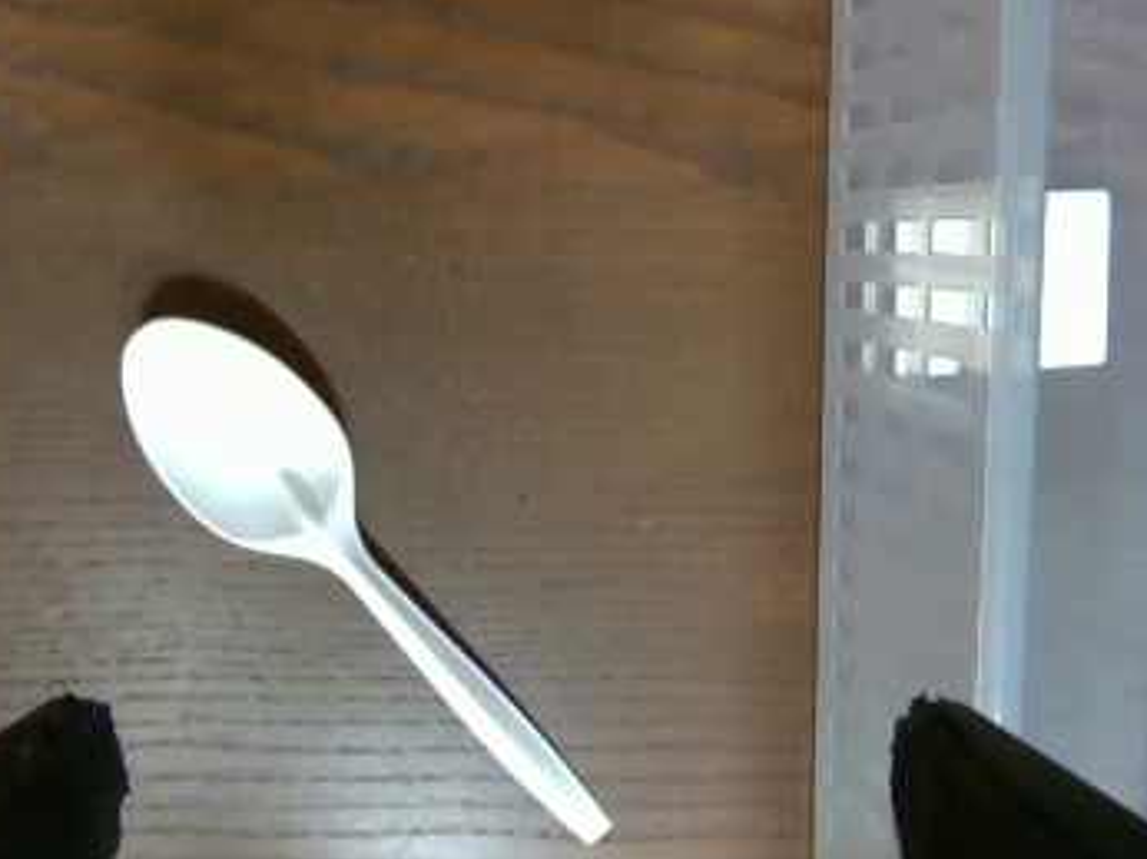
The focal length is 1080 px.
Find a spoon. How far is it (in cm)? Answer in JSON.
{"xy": [240, 436], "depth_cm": 23.9}
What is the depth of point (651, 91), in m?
0.26
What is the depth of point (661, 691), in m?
0.28
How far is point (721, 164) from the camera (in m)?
0.26
